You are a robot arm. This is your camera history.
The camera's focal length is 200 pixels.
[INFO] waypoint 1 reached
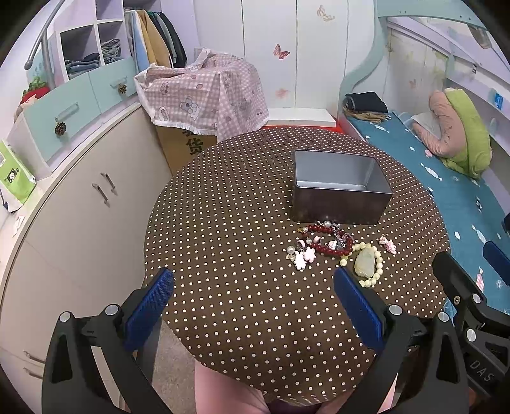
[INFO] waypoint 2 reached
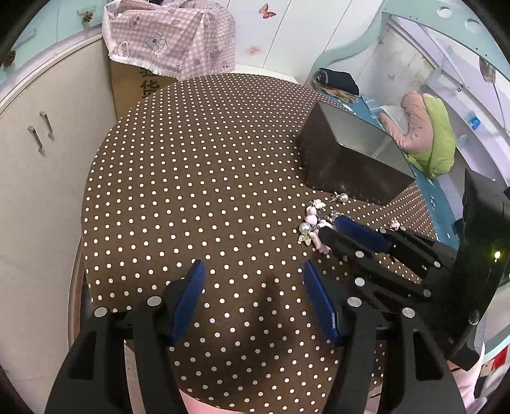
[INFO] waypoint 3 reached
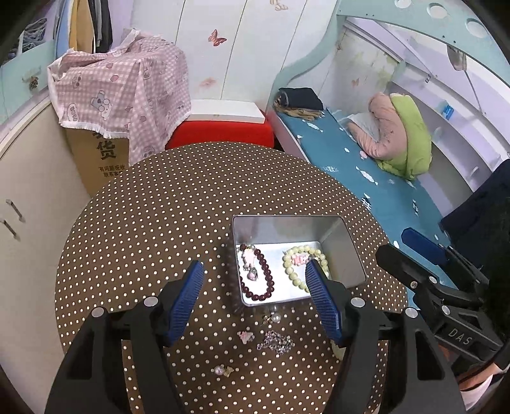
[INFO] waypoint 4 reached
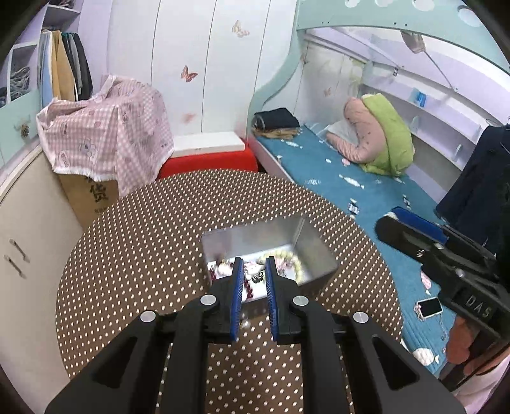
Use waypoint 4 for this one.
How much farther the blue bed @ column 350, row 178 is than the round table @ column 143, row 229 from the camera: eighty-one centimetres.
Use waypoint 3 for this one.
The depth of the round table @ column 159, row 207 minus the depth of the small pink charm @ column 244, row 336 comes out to eight centimetres.
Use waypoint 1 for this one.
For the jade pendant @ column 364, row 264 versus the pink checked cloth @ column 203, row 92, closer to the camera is the jade pendant.
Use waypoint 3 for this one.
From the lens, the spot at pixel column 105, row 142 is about sixty-five centimetres away.
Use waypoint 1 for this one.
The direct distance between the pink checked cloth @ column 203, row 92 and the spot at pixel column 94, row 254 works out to eighty-four centimetres.
